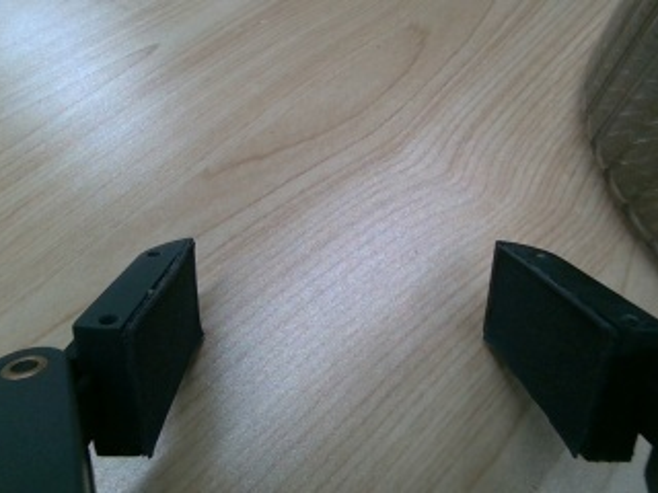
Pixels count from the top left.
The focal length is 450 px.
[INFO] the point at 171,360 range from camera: 7.7 centimetres
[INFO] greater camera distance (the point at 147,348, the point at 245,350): the point at 245,350
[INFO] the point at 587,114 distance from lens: 13.8 centimetres
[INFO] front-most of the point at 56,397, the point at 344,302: the point at 56,397
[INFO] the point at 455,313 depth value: 10.8 centimetres
